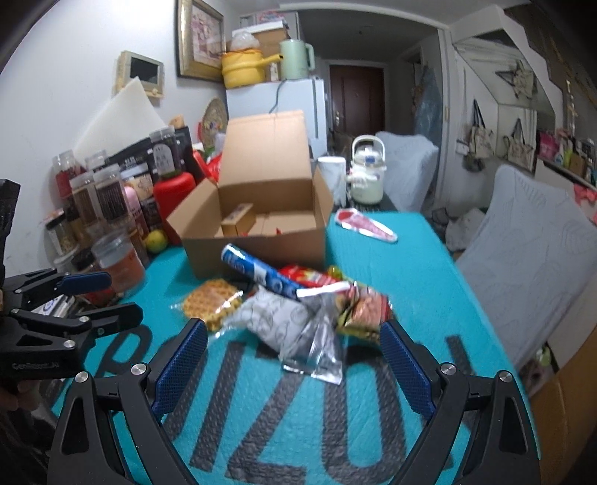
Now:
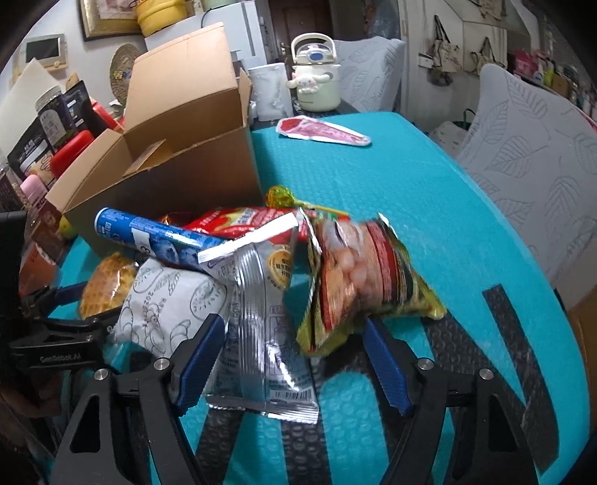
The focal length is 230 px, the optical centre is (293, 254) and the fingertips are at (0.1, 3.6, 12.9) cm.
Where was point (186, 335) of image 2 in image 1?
[286, 328]
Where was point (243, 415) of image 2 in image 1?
[305, 376]
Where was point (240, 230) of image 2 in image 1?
[312, 283]
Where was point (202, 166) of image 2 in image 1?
[295, 243]
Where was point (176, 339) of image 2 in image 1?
[280, 329]
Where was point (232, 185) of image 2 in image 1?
[308, 257]
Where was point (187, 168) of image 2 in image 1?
[287, 242]
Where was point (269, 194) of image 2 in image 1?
[329, 269]
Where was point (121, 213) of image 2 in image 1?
[244, 252]
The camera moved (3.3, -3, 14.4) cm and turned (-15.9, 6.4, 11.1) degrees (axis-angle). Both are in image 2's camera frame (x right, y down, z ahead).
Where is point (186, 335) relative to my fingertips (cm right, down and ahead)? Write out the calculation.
Same point in image 1: (286, 328)
Lens distortion: too large to triangulate
Depth by eye ≈ 11.3 cm
Right of the camera ≈ -6.0 cm
Down from the camera ≈ 4.5 cm
From the fingertips = (right, down, depth) - fingertips = (-6.0, 4.5, 11.3) - (0.1, 3.6, 12.9) = (-6.1, 0.9, -1.6) cm
If I closed now, would that point be between the fingertips? no
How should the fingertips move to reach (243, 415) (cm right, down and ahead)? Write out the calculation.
Same point in image 1: (305, 376)
Lens distortion: too large to triangulate
Depth by eye ≈ 11.2 cm
Right of the camera ≈ -3.0 cm
Down from the camera ≈ 9.7 cm
From the fingertips = (right, down, depth) - fingertips = (-3.0, 9.7, 11.2) - (0.1, 3.6, 12.9) = (-3.1, 6.1, -1.7) cm
If I closed now, would that point be between the fingertips? no
